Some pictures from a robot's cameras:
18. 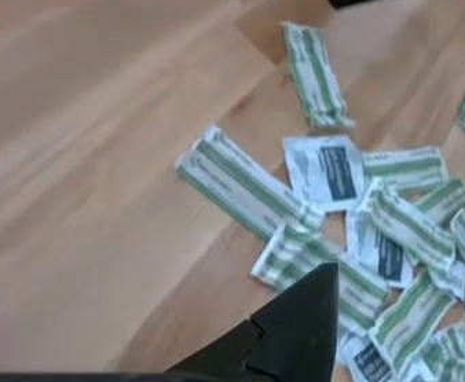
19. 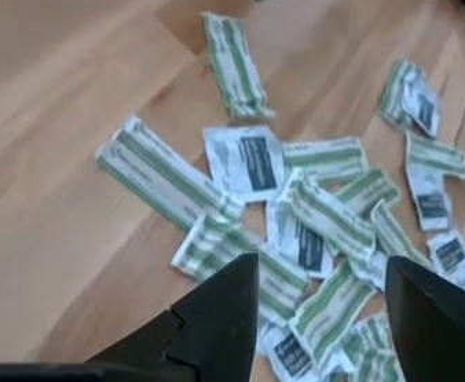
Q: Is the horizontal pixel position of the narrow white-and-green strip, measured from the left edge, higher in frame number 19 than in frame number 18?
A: No.
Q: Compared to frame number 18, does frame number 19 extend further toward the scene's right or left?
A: Right.
